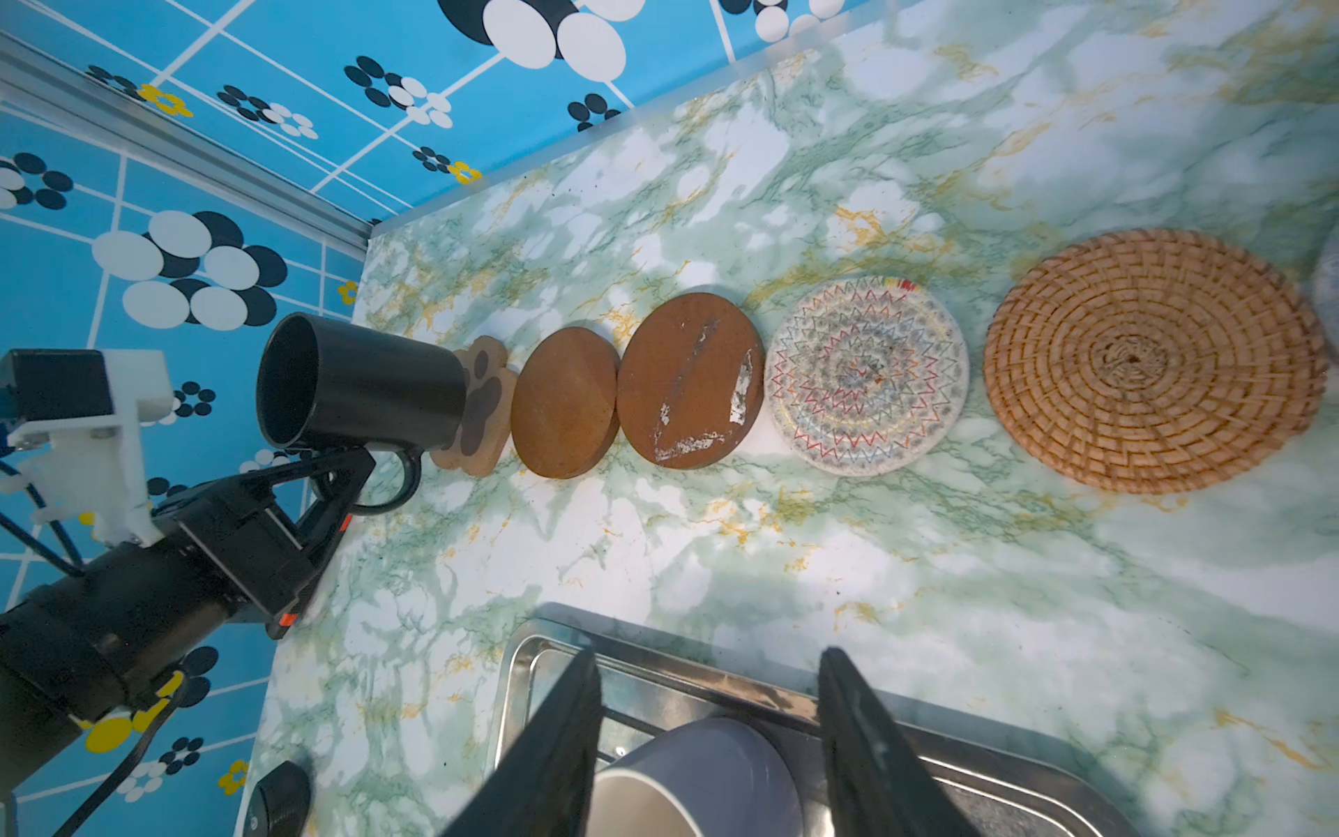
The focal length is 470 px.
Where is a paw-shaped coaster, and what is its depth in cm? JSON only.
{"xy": [471, 455], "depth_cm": 39.9}
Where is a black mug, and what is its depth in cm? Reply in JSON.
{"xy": [351, 385], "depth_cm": 29.3}
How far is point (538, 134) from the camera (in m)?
0.476
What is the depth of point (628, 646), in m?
0.283
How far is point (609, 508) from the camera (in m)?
0.322
